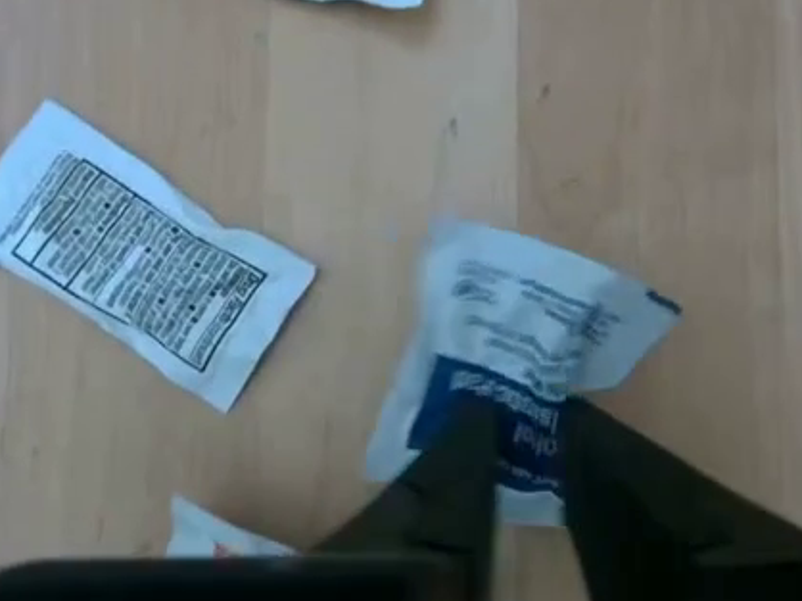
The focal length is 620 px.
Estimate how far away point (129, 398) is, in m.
0.091
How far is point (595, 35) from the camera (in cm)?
9.5
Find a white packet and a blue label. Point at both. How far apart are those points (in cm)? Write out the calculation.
White packet: pixel (81, 219), depth: about 9.1 cm
Blue label: pixel (528, 417), depth: about 9.0 cm
Gap in the image plane: about 7.2 cm
Depth gap = 9.1 - 9.0 = 0.1 cm
Straight-line distance = sqrt(gap in the image plane^2 + depth gap^2) = sqrt(7.2^2 + 0.1^2) = 7.2 cm
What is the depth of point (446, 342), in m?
0.090
